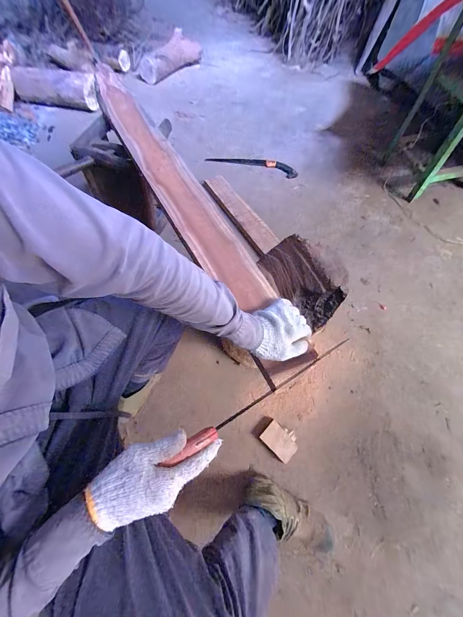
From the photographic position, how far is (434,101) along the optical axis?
4.153 feet

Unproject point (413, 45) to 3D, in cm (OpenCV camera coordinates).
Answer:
(107.1, -155.0, 141.4)

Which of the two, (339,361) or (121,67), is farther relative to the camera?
(121,67)

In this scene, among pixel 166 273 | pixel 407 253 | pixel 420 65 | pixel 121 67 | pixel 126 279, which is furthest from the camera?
pixel 121 67

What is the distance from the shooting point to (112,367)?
43.5 cm

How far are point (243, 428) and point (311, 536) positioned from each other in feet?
1.035

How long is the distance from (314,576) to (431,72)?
7.508 feet

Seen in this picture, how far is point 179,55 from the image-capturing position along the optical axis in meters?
1.797

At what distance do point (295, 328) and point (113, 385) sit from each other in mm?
361

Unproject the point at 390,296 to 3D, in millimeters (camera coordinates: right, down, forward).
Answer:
(705, -54, 1065)

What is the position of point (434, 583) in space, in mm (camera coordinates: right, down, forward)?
(573, 774, 677)

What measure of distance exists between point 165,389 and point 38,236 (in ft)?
2.478

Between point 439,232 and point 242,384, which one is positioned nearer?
point 242,384

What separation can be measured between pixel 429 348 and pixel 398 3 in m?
1.933

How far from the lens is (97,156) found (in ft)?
2.702

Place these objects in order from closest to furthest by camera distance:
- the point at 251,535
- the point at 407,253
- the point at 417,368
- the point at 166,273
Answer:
the point at 166,273, the point at 251,535, the point at 417,368, the point at 407,253

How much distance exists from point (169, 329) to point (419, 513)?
3.109 feet

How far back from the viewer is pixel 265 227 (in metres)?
1.132

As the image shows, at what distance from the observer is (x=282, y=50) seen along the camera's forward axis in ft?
6.297

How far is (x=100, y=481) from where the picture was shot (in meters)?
0.285

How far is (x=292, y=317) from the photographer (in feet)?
1.663

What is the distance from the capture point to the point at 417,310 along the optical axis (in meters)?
1.039

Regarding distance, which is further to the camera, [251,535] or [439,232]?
[439,232]
